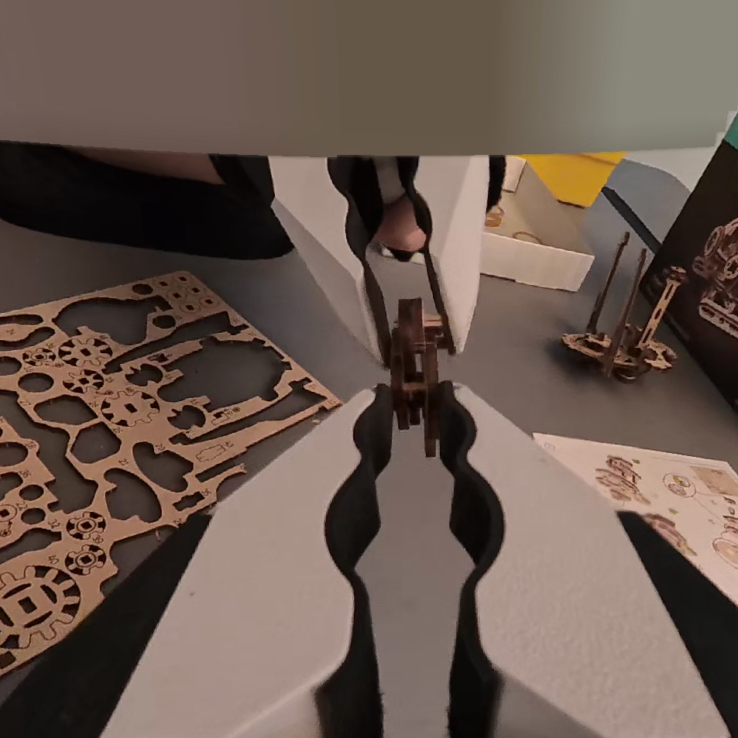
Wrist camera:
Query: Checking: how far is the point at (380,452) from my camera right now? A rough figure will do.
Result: 12cm
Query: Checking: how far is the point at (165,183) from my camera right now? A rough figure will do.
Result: 42cm
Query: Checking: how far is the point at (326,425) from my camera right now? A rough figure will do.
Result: 12cm
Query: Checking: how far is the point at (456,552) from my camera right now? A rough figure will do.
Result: 27cm
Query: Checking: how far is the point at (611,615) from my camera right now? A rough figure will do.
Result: 7cm
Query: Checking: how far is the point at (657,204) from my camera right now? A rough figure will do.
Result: 76cm
